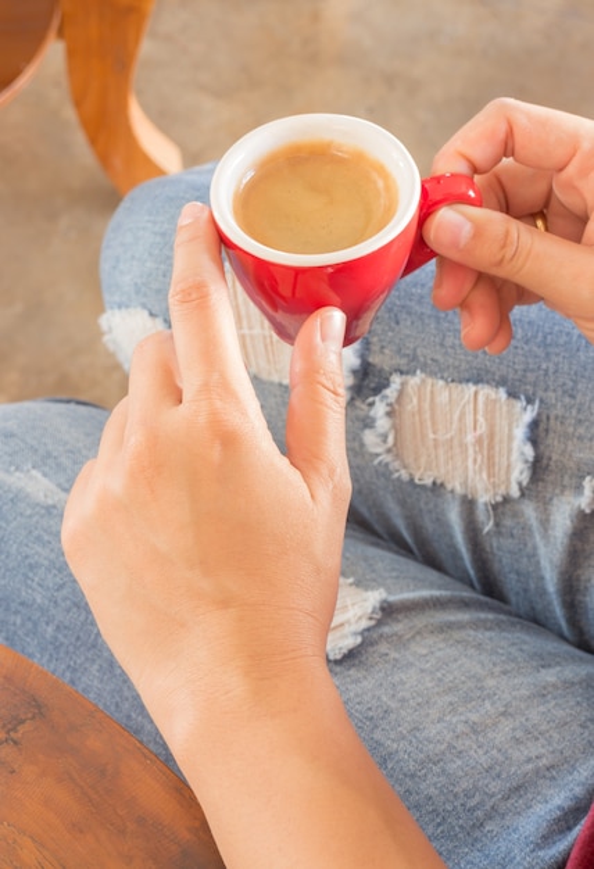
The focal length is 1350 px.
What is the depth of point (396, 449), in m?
0.513
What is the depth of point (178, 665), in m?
0.383
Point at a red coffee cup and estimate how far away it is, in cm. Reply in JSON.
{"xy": [342, 267], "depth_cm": 40.3}
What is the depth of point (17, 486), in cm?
50.7
